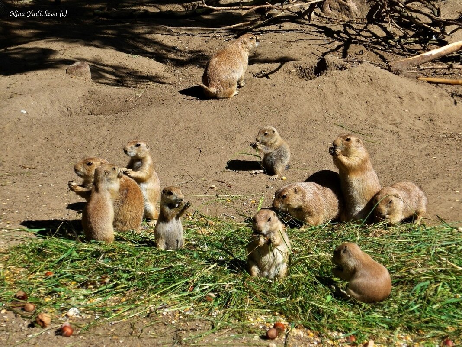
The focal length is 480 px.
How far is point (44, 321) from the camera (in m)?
3.98
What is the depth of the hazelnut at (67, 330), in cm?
384.8
